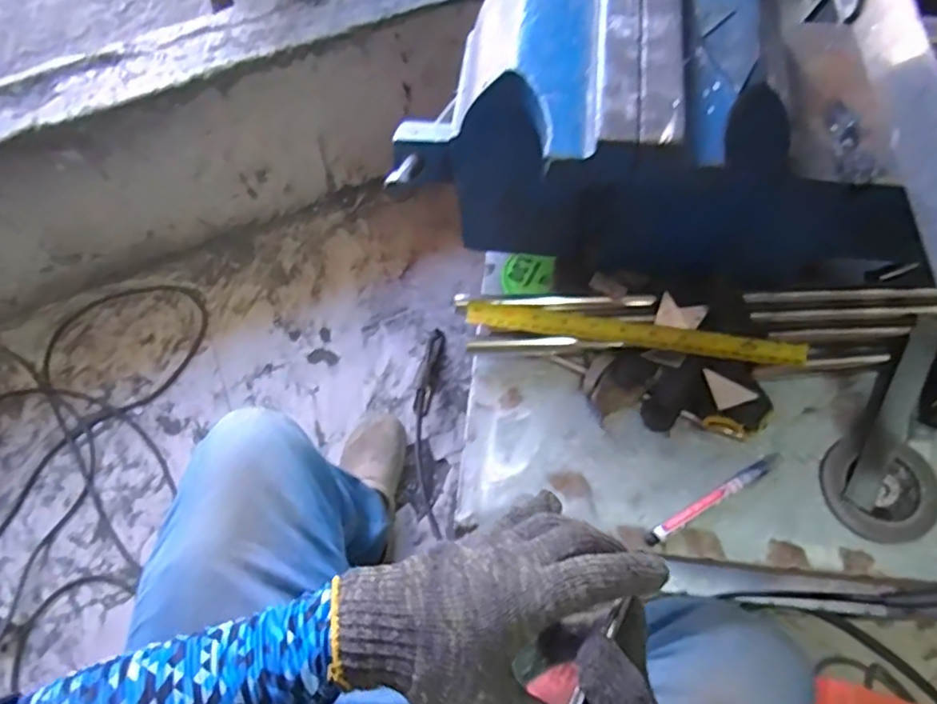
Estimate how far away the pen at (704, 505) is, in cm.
51.5
